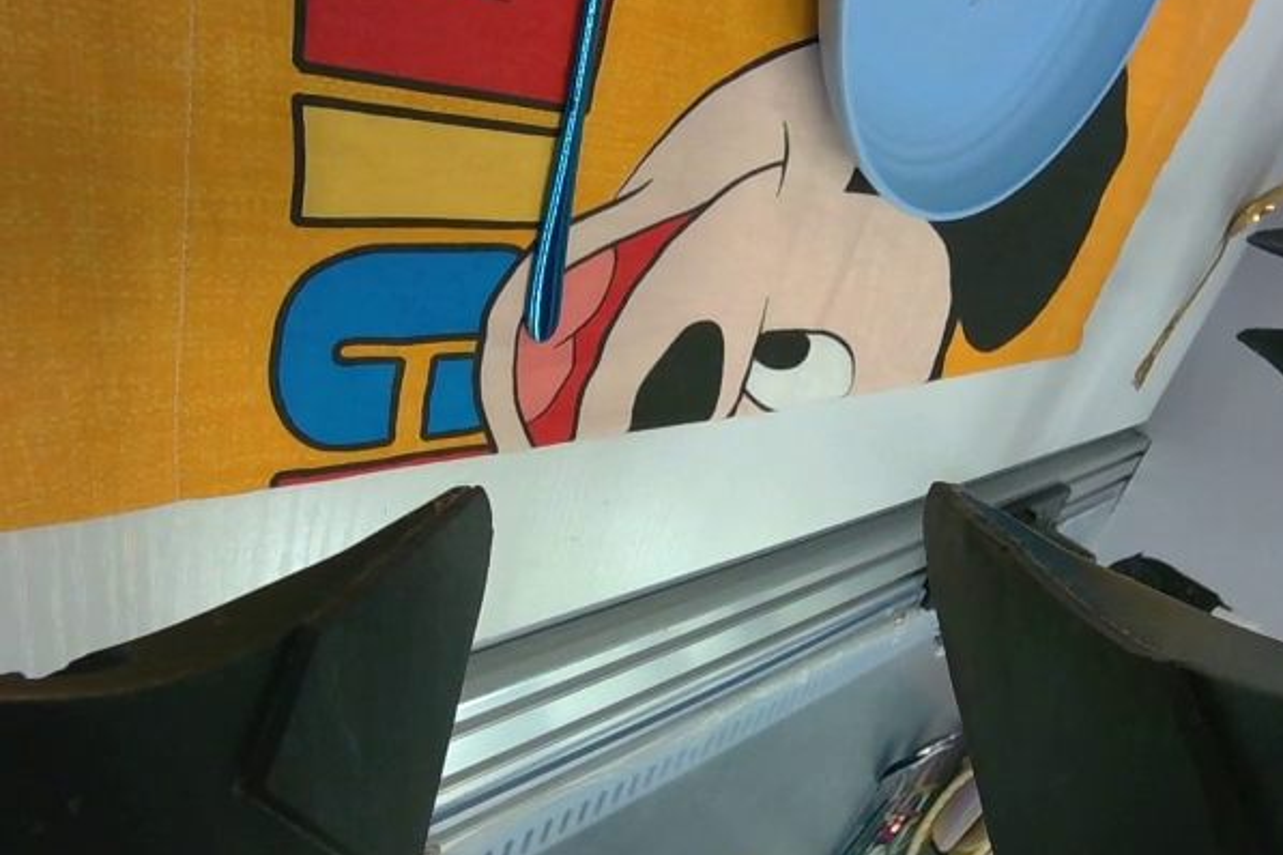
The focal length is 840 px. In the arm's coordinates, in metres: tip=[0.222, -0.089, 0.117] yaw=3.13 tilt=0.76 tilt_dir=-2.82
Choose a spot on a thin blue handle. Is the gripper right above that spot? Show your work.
Thin blue handle: pixel (551, 250)
Where the gripper would land: (433, 288)
Gap right in the picture ≈ 0.035 m
Gap up in the picture ≈ -0.002 m
Picture right, in the arm's axes = (cos(yaw), sin(yaw)) = (cos(3.13), sin(3.13)) = (-1.000, 0.012)
Picture up, in the arm's axes = (-sin(yaw), cos(yaw)) = (-0.012, -1.000)
Move = gap right × picture right + gap up × picture up = 0.035 × (-1.000, 0.012) + (-0.002) × (-0.012, -1.000) = (-0.035, 0.002) m
Goal = tip + move = (0.222, -0.089) + (-0.035, 0.002) = (0.187, -0.087) m
Distance to move = √((-0.035)² + 0.002²) = 0.035 m
Lined up (within 0.02 m)? 0.035 ≥ 0.02, so no
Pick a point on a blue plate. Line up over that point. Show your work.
Blue plate: pixel (985, 3)
Where the gripper would land: (433, 288)
Gap right in the picture ≈ 0.220 m
Gap up in the picture ≈ 0.037 m
Picture right, in the arm's axes = (cos(yaw), sin(yaw)) = (cos(3.13), sin(3.13)) = (-1.000, 0.012)
Picture up, in the arm's axes = (-sin(yaw), cos(yaw)) = (-0.012, -1.000)
Move = gap right × picture right + gap up × picture up = 0.220 × (-1.000, 0.012) + 0.037 × (-0.012, -1.000) = (-0.220, -0.034) m
Goal = tip + move = (0.222, -0.089) + (-0.220, -0.034) = (0.002, -0.123) m
Distance to move = √((-0.220)² + (-0.034)²) = 0.223 m
Lined up before moving (within 0.02 m)? 0.223 ≥ 0.02, so no
